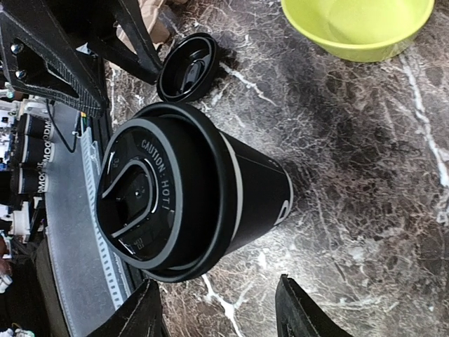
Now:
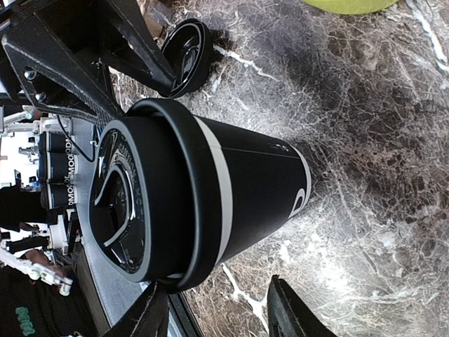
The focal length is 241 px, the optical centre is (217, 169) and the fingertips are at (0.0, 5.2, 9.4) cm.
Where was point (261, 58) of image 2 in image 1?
[263, 83]
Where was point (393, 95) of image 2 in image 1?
[375, 133]
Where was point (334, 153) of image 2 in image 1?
[318, 175]
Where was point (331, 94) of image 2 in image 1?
[322, 125]
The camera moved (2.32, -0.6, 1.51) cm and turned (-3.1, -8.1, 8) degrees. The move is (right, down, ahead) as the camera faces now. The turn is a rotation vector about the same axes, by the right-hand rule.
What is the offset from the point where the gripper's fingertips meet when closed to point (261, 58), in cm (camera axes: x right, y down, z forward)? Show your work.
Same point in image 1: (263, 83)
Lens distortion: significant, but it mostly cancels in the depth
With the camera's turn undone = (263, 83) rotated by (3.1, 8.1, -8) degrees = (287, 56)
Shift in x = 287 - 261 = 26 px
Pixels from centre = 287 - 217 = 70 px
Depth = (focal length × move right - pixels from centre × move ahead) / shift = (241 × 2.32 - 70 × 1.51) / 26 = (559.12 - 105.7) / 26 = 453.42 / 26 = 17.4 cm
Right of the camera ≈ 3.4 cm
Down from the camera ≈ -8.7 cm
Offset = (right, down, depth) - fingertips = (3.4, -8.7, 17.4) - (0.0, 5.2, 9.4) = (3.4, -13.9, 8.0) cm
If I closed now, would that point be between the fingertips? no
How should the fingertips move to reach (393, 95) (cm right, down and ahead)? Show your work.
Same point in image 1: (375, 133)
Lens distortion: too large to triangulate
Estimated depth ≈ 11.3 cm
Right of the camera ≈ 10.6 cm
Down from the camera ≈ -4.4 cm
Offset = (right, down, depth) - fingertips = (10.6, -4.4, 11.3) - (0.0, 5.2, 9.4) = (10.6, -9.6, 1.9) cm
If I closed now, would that point be between the fingertips? no
